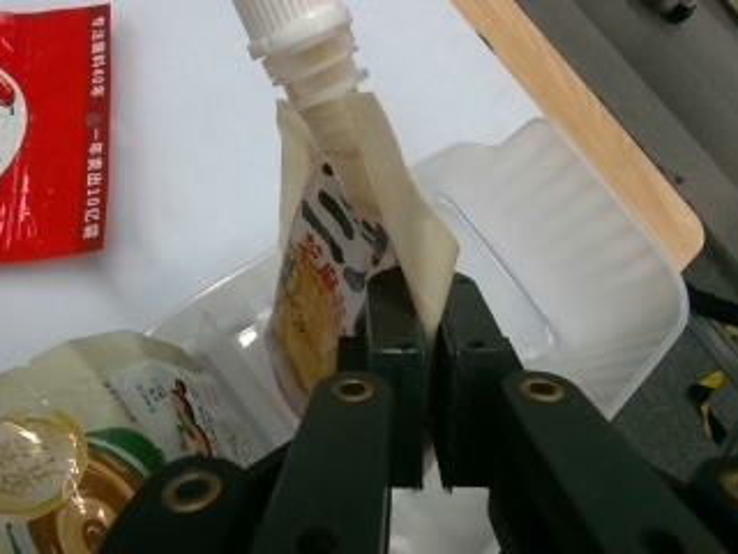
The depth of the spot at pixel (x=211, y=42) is 32cm.
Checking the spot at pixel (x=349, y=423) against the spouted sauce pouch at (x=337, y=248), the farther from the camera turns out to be the spouted sauce pouch at (x=337, y=248).
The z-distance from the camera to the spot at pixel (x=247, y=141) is 30cm.
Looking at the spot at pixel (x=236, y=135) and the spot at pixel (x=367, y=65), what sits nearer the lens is the spot at pixel (x=236, y=135).
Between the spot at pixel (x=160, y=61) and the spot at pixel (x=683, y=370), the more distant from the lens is the spot at pixel (x=683, y=370).
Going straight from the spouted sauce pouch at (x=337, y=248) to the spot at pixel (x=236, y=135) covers 21cm.
